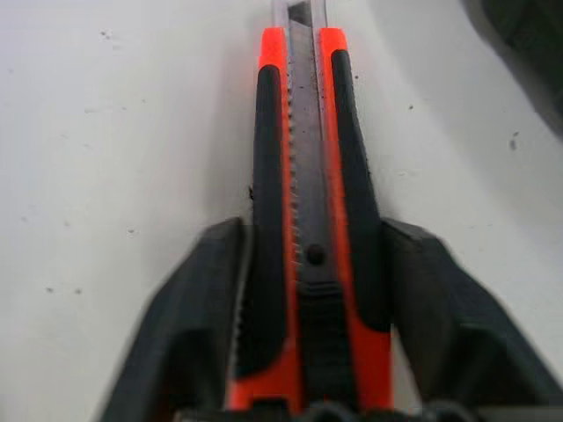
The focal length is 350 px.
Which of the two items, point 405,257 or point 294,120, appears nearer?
point 405,257

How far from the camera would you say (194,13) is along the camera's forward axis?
126 millimetres

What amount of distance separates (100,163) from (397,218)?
93 millimetres

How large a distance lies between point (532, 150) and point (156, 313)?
123mm

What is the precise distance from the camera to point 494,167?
11.0 cm

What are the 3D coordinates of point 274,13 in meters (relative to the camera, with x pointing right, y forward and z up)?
(-0.002, 0.121, 0.070)

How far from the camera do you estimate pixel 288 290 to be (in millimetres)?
82

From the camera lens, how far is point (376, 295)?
82 mm

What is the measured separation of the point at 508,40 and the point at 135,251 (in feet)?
0.48

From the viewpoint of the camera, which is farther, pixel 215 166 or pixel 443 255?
pixel 215 166

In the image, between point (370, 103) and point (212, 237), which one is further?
point (370, 103)

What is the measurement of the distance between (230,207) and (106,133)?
0.05 metres

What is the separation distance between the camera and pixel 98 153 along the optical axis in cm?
11.0

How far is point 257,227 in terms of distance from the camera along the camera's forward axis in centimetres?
9.0

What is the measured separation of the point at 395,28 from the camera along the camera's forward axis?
0.13 meters

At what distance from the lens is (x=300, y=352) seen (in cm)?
8.0

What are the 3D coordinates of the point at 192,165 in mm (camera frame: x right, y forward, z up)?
(-28, 108, 15)

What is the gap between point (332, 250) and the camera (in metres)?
0.09

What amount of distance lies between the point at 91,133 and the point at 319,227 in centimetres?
8.1

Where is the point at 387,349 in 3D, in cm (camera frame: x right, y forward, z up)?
(2.4, 7.9, -3.1)

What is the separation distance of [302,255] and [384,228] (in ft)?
0.07
